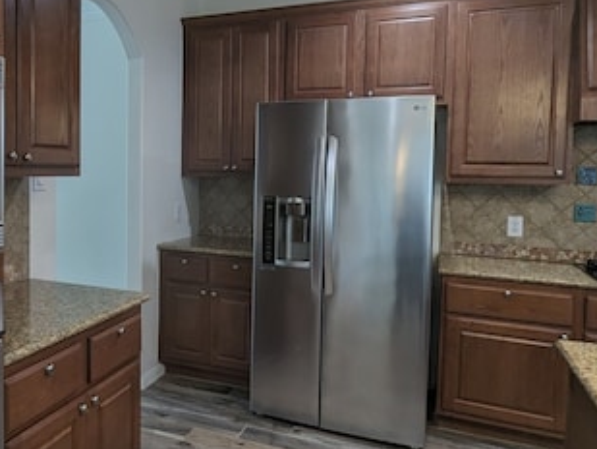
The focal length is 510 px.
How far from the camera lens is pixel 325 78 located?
130 inches

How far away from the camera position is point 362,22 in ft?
10.5

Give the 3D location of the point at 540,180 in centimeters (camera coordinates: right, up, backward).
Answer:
(128, 26, -316)

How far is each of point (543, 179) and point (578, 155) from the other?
0.43 meters

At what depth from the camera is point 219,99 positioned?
343 cm

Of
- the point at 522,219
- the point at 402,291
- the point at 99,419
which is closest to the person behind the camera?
the point at 99,419

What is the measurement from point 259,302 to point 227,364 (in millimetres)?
610

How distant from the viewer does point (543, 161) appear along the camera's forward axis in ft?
10.3

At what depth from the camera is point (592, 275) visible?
123 inches

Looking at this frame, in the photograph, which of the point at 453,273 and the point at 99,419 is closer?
the point at 99,419

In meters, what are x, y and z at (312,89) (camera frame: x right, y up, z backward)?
(0.06, 0.87, -3.31)

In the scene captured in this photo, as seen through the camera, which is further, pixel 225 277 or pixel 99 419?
pixel 225 277

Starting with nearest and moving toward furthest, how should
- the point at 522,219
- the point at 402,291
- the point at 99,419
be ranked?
1. the point at 99,419
2. the point at 402,291
3. the point at 522,219

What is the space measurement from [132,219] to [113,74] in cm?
100

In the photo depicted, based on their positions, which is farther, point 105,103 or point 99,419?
point 105,103

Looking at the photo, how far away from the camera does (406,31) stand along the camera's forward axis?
3.16 metres

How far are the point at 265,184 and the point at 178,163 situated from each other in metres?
0.88

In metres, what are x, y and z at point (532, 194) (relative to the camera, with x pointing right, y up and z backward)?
(1.36, 0.20, -3.47)

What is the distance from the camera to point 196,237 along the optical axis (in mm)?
3826

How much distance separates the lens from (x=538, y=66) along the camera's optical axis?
307cm

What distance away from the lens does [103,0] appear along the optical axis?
8.49ft

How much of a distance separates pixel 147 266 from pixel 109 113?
103cm

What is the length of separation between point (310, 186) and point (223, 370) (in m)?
1.38
